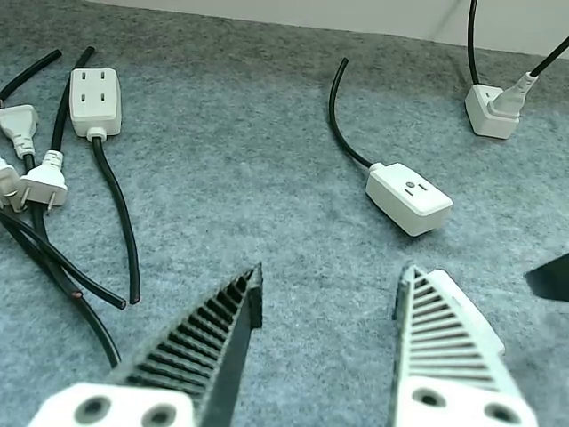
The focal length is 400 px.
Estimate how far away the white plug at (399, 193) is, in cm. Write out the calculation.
Physical size ≈ 5.5 cm
Edge pixels: (370, 171), (441, 225)
Size in the image = √((441 − 370)² + (225 − 171)²) = 89 px
Depth = focal length × physical size / size in the image = 400 × 5.5 / 89 = 24.7 cm
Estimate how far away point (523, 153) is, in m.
0.327
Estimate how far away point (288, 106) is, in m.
0.323
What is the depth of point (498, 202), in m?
0.285
